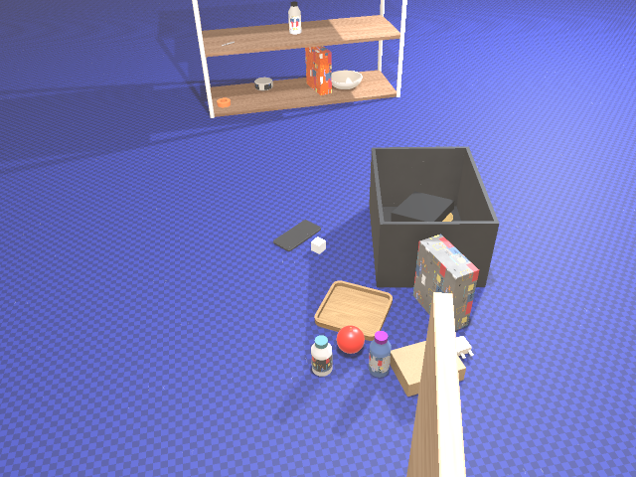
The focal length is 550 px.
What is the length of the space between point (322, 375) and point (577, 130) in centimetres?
159.1

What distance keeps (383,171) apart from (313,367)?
2.372 ft

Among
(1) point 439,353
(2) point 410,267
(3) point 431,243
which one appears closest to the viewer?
(1) point 439,353

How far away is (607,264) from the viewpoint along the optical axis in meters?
1.58

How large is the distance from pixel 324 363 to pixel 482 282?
0.53m

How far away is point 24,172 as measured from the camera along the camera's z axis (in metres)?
2.08

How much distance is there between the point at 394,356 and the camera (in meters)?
1.28

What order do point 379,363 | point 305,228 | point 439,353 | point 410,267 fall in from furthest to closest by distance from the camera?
point 305,228
point 410,267
point 379,363
point 439,353

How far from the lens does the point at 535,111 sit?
237.4 cm

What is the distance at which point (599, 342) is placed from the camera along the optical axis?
1360 mm

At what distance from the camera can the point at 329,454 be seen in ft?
3.75

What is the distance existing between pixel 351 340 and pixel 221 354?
0.33 meters

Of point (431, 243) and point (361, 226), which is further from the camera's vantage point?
point (361, 226)

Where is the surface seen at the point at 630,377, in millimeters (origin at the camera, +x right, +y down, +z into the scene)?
(725, 321, 1276)

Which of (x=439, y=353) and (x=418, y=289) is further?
(x=418, y=289)

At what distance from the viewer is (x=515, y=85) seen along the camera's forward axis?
2594 millimetres

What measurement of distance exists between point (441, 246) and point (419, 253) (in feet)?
0.20

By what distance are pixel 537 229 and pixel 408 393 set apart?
78.1cm

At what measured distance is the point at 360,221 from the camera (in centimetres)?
178.1

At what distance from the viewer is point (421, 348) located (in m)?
1.30

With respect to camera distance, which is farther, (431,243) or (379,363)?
(431,243)

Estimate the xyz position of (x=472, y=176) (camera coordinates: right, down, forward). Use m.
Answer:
(0.453, -0.182, 1.614)

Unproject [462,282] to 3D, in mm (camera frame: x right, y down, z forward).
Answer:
(340, 104, 1294)
